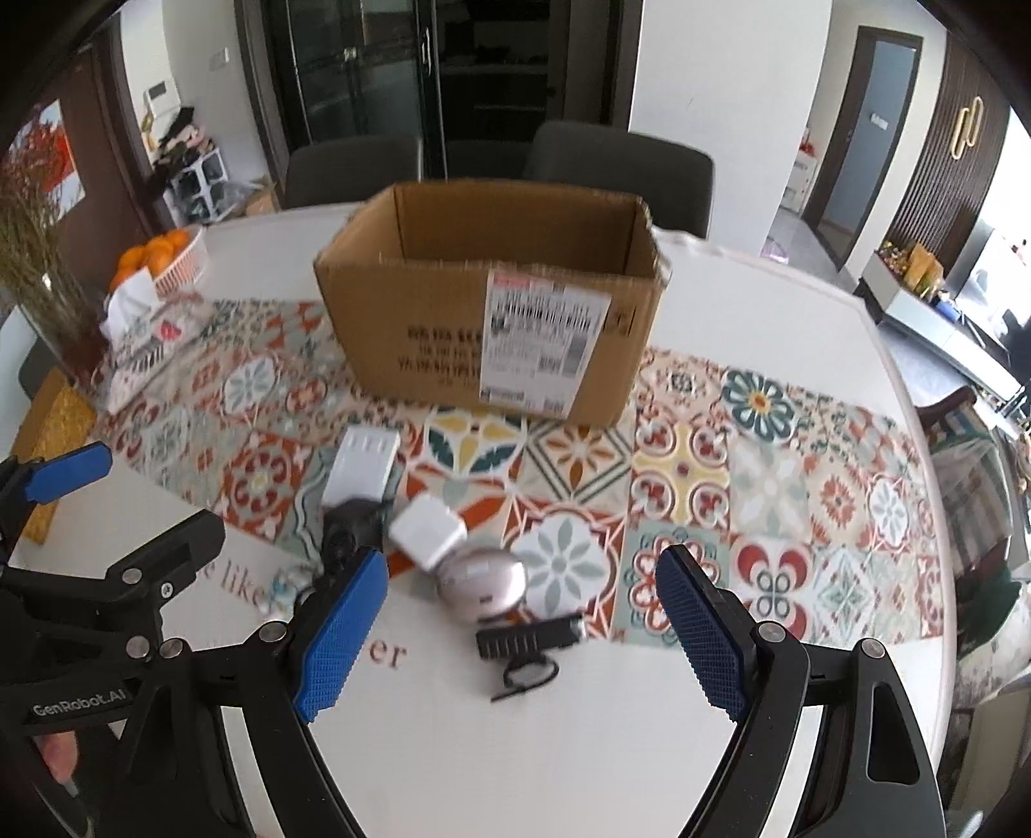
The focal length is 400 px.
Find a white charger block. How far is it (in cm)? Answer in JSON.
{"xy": [427, 530], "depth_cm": 26.9}
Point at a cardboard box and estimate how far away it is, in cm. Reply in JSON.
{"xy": [495, 295], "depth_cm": 23.6}
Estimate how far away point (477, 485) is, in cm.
32.0
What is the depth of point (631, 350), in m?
0.26
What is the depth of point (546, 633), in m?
0.23
